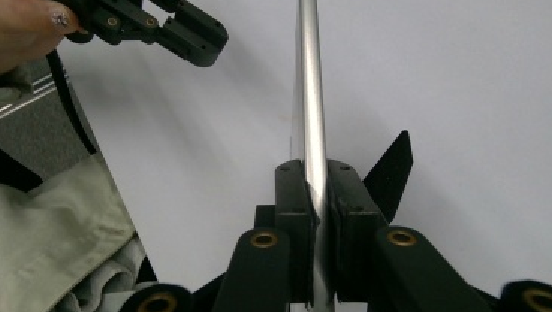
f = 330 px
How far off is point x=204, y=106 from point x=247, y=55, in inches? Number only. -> 2.8
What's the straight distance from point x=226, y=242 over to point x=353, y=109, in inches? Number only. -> 6.5
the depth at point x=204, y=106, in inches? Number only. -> 12.7
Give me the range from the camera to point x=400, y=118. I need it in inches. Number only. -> 11.5
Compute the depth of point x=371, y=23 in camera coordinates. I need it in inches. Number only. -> 13.1
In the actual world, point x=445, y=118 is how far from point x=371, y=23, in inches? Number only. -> 4.9
